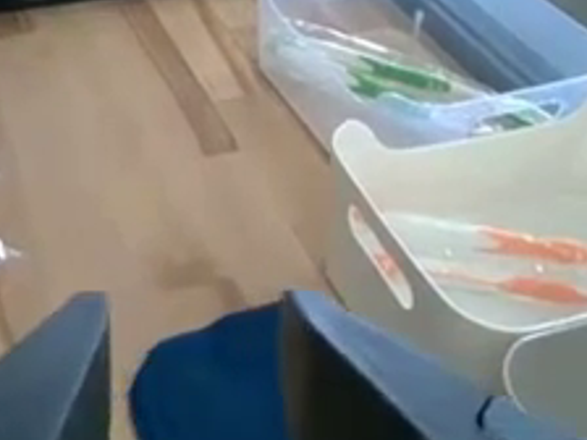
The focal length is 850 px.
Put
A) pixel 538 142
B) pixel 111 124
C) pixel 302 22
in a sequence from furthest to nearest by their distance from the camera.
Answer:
pixel 302 22
pixel 111 124
pixel 538 142

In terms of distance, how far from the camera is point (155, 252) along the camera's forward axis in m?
0.45

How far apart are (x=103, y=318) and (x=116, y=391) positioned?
0.30 m

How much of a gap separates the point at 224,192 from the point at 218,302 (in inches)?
3.30

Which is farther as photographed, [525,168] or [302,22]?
[302,22]

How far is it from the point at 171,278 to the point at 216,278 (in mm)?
23

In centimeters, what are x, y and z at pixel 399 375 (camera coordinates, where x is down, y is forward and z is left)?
(1.5, 8.4, -0.9)

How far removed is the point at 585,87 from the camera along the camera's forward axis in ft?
1.57

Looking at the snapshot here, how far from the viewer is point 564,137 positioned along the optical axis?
495 millimetres

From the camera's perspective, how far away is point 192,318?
422 mm

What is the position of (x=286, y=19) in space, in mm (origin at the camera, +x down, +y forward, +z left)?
(-135, 581, 6)

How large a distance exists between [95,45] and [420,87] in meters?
0.22

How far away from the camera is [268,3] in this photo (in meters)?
0.54

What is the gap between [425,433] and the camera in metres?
0.07

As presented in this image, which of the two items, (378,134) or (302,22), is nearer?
(378,134)

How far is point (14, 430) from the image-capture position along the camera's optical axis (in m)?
0.07

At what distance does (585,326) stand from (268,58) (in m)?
0.30

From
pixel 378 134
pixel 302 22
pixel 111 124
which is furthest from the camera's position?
pixel 302 22

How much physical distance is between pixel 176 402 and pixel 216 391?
1.9 centimetres

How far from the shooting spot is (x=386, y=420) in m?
0.08

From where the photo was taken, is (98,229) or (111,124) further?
(111,124)

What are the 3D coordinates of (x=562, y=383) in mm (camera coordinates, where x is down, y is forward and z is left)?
(64, 363, -103)

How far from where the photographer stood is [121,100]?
1.789ft
